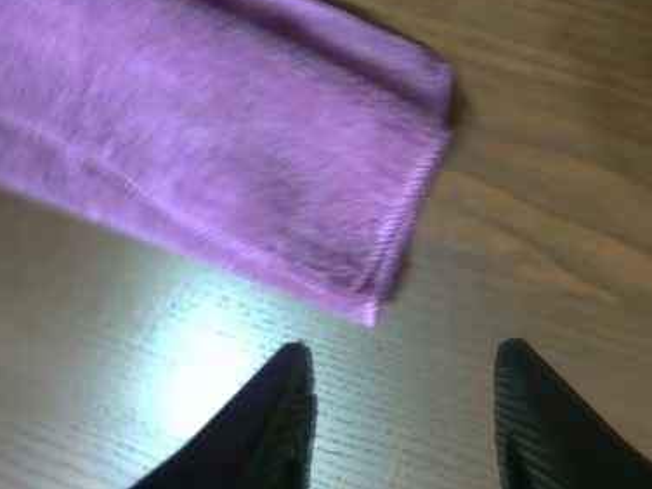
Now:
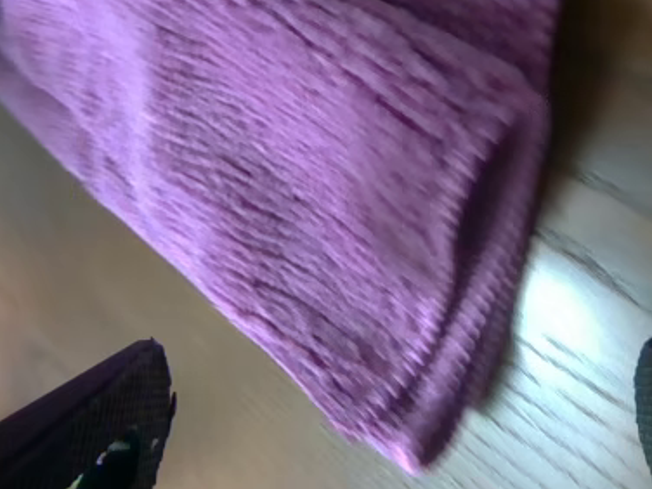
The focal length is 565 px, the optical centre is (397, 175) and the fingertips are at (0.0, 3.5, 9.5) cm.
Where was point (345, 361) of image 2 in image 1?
[338, 265]
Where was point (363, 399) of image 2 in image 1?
[350, 282]
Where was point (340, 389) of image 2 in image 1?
[336, 279]
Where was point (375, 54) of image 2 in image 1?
[390, 108]
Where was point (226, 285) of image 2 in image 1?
[252, 234]
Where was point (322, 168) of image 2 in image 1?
[336, 163]
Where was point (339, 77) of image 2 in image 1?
[368, 116]
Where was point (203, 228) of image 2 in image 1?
[237, 200]
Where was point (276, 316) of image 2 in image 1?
[289, 249]
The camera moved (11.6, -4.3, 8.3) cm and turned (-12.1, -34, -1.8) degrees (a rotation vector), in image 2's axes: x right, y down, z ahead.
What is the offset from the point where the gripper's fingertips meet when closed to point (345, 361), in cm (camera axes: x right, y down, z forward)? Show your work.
In image 1: (338, 265)
Lens distortion: small
With the camera's turn undone = (338, 265) rotated by (12.1, 34, 1.8) degrees = (697, 149)
Shift in x = 697 - 345 = 352 px
Pixels from centre = 697 - 397 = 300 px
Depth = (focal length * move right - pixels from centre * move ahead) / shift = (565 * 11.6 - 300 * 8.3) / 352 = (6554 - 2490) / 352 = 4064 / 352 = 11.5 cm
Right of the camera = (x - centre x) * depth / focal length = (345 - 397) * 11.5 / 565 = -1.1 cm
Down from the camera = (y - centre y) * depth / focal length = (361 - 175) * 11.5 / 565 = 3.8 cm
Offset = (right, down, depth) - fingertips = (-1.1, 3.8, 11.5) - (0.0, 3.5, 9.5) = (-1.1, 0.3, 2.0) cm
Would closing now pinch that exact spot? no
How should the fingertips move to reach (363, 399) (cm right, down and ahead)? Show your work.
In image 1: (350, 282)
Lens distortion: small
With the camera's turn undone = (350, 282) rotated by (12.1, 34, 1.8) degrees = (710, 168)
Shift in x = 710 - 363 = 347 px
Pixels from centre = 710 - 397 = 313 px
Depth = (focal length * move right - pixels from centre * move ahead) / shift = (565 * 11.6 - 313 * 8.3) / 347 = (6554 - 2597.9) / 347 = 3956.1 / 347 = 11.4 cm
Right of the camera = (x - centre x) * depth / focal length = (363 - 397) * 11.4 / 565 = -0.7 cm
Down from the camera = (y - centre y) * depth / focal length = (399 - 175) * 11.4 / 565 = 4.5 cm
Offset = (right, down, depth) - fingertips = (-0.7, 4.5, 11.4) - (0.0, 3.5, 9.5) = (-0.7, 1.0, 1.9) cm
Would closing now pinch that exact spot? maybe
